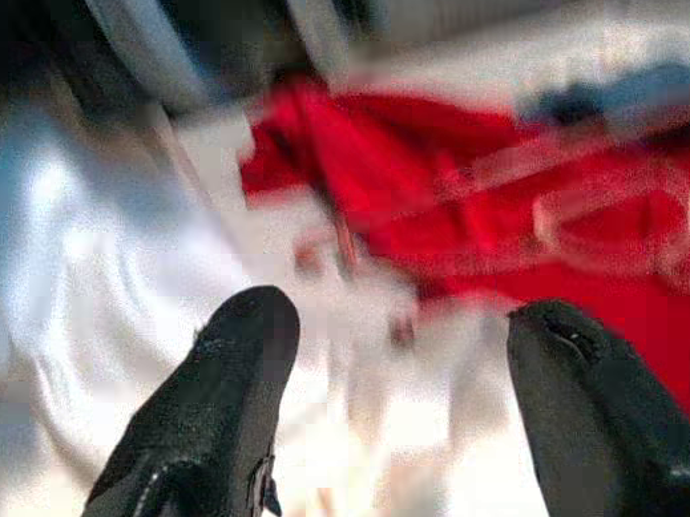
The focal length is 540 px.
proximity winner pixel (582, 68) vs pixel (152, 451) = pixel (152, 451)
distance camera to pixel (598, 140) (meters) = 0.381
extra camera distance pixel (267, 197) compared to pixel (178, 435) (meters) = 0.386
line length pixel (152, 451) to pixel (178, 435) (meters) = 0.003
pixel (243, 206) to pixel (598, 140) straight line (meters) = 0.269
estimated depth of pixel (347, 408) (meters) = 0.226
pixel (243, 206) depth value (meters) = 0.438
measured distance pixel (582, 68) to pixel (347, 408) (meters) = 0.538
